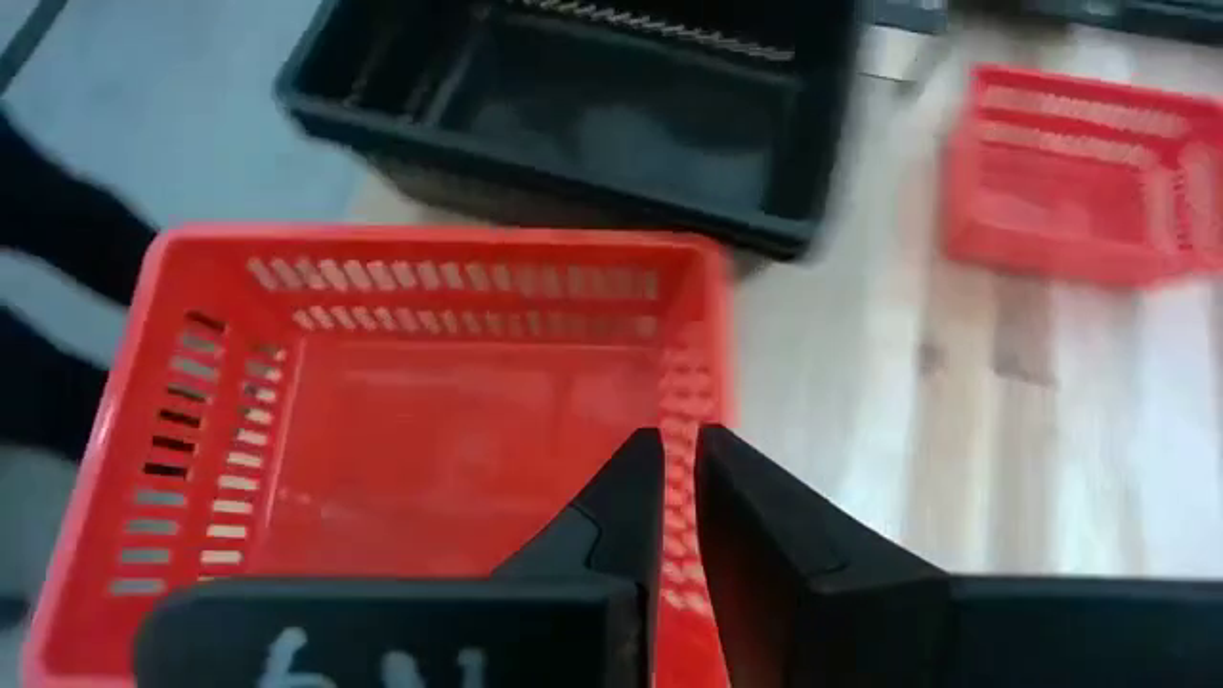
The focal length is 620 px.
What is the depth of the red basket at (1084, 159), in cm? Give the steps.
True span ≈ 12.7 cm
Edges: (1075, 277), (1102, 82)
Apparent span = √((1102 - 1075)² + (277 - 82)²) = 197 px
Depth = focal length × true span / apparent span = 620 × 12.7 / 197 = 40.0 cm
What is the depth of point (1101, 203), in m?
0.40
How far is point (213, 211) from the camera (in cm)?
128.2
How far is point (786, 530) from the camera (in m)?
0.07
